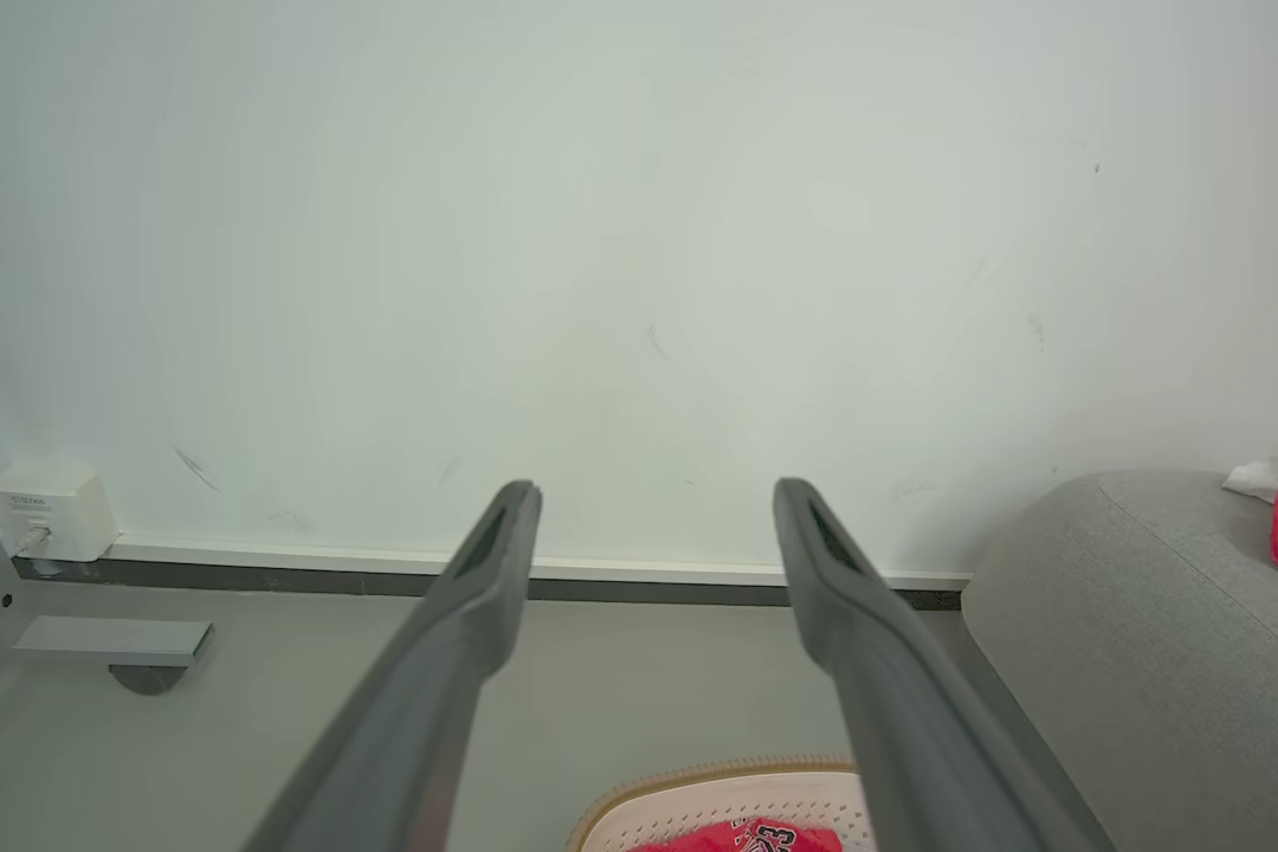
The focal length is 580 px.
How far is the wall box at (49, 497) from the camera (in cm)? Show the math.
Real span ≈ 11.9 cm
Edge pixels: (30, 460), (82, 561)
Span in the image = √((82 - 30)² + (561 - 460)²) = 114 px
Depth = focal length × real span / span in the image = 580 × 11.9 / 114 = 60.5 cm
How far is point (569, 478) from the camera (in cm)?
67.8
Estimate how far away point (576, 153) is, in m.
0.500
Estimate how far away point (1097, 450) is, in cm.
74.6
